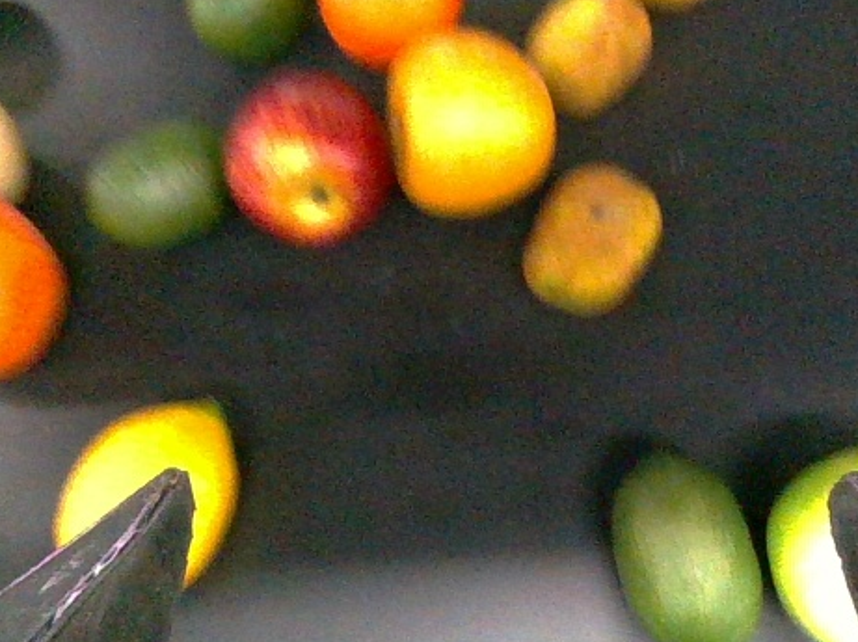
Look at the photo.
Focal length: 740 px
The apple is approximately 7.0 centimetres in width.
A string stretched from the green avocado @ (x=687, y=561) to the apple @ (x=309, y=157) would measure 21.2 centimetres.
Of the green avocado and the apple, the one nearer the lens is the green avocado.
